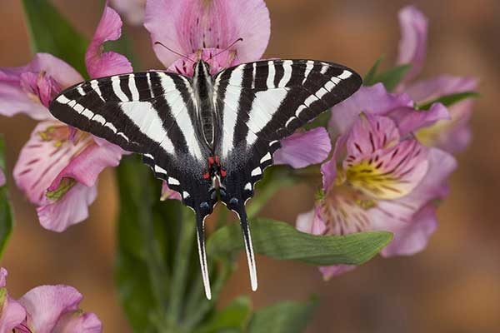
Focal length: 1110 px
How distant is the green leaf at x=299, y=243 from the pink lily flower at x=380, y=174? 39 millimetres
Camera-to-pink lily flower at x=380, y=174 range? 316 millimetres
